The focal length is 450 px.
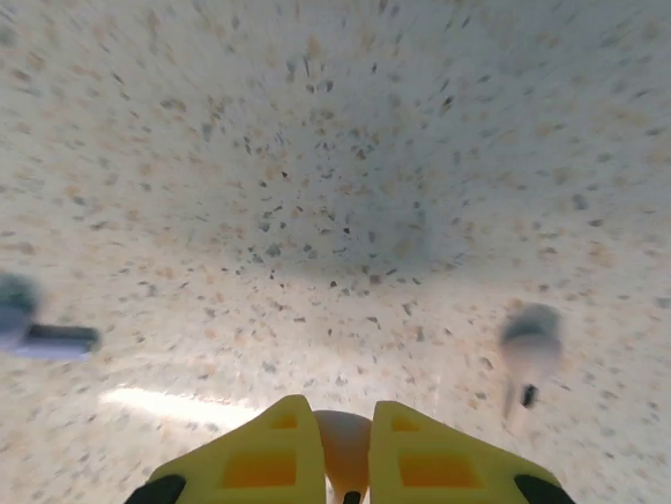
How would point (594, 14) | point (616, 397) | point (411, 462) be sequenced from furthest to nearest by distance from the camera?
point (616, 397) > point (594, 14) > point (411, 462)

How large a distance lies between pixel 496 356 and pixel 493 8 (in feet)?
0.306

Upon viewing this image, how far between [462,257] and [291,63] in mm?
68

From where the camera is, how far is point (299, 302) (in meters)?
0.128

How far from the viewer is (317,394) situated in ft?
0.440

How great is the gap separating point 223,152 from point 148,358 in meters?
0.064

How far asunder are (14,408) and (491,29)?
17.3cm

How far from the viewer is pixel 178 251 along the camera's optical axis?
4.94 inches

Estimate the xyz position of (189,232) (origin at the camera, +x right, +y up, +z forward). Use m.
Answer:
(-0.040, 0.005, 0.124)

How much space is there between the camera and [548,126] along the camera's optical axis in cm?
11.7

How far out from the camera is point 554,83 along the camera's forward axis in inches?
4.51

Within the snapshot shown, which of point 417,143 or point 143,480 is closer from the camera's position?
point 417,143

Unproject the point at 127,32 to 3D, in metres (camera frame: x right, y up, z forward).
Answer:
(-0.052, 0.055, 0.114)

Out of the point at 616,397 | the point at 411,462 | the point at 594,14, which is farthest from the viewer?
the point at 616,397

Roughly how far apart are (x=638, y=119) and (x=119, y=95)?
0.134 meters

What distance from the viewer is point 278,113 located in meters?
0.117

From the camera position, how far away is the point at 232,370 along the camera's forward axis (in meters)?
0.133

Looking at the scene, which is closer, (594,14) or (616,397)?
(594,14)

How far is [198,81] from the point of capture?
116mm

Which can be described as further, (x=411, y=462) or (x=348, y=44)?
(x=348, y=44)

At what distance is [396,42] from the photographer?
0.113m

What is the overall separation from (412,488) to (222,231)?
0.279ft

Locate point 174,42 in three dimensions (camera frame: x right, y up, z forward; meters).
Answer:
(-0.040, 0.053, 0.114)
